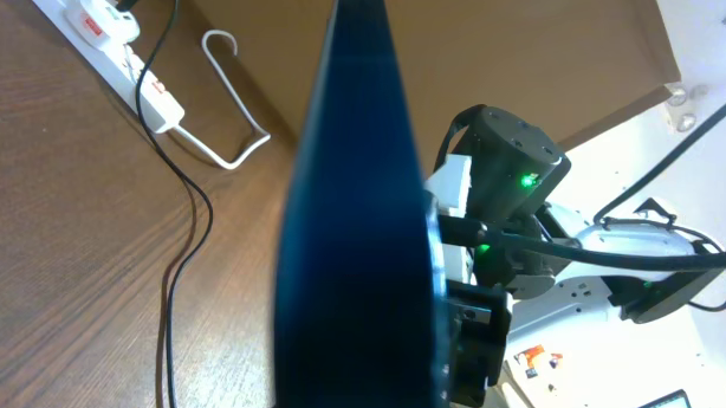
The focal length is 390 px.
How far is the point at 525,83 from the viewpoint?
2.795 ft

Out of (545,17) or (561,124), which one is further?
(561,124)

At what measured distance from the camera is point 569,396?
3248 millimetres

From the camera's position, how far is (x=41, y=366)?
0.245 m

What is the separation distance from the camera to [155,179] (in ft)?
1.401

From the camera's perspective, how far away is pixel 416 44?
823 mm

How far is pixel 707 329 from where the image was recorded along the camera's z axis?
2970 millimetres

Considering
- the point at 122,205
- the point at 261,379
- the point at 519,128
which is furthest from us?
the point at 122,205

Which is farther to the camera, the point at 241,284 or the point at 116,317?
the point at 241,284

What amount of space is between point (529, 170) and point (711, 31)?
3.062 metres

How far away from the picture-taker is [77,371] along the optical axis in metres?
0.260

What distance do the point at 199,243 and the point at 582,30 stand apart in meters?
0.856

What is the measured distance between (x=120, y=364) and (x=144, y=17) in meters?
0.539

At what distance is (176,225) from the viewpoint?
41.8 cm

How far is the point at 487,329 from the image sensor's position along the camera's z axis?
19.5cm

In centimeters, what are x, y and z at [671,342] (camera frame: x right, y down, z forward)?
(247.5, 111.2, 303.7)

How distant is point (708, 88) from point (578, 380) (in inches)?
94.32

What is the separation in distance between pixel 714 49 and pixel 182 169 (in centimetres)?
316.2

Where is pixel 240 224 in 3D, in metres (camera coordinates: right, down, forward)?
(-0.167, 0.027, 0.525)

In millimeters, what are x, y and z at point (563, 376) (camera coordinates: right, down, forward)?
(1695, 1461, 3208)

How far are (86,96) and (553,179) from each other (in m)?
0.452

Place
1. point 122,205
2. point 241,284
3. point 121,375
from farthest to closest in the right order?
1. point 241,284
2. point 122,205
3. point 121,375

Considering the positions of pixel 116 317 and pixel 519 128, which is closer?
pixel 519 128
